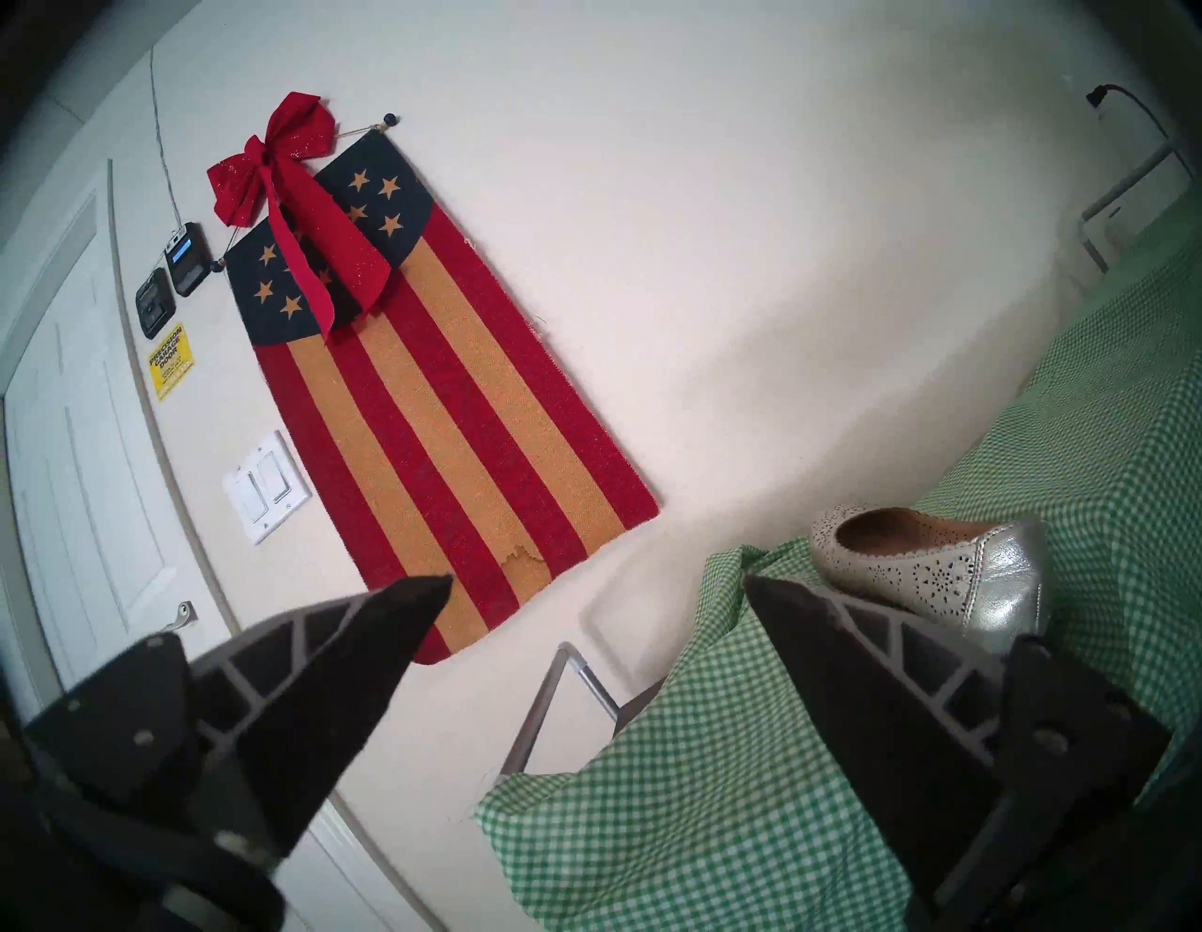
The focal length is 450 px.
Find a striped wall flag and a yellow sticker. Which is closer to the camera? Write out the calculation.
Striped wall flag: at (452, 454), depth ≈ 54.5 cm
Yellow sticker: at (173, 361), depth ≈ 62.9 cm
Compare the depths: 54.5 < 62.9
Answer: striped wall flag
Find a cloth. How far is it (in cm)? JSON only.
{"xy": [715, 817], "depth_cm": 17.8}
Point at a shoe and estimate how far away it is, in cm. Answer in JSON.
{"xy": [974, 577], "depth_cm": 19.6}
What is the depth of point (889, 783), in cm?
6.3
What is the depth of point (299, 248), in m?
0.56
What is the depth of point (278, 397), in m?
0.57
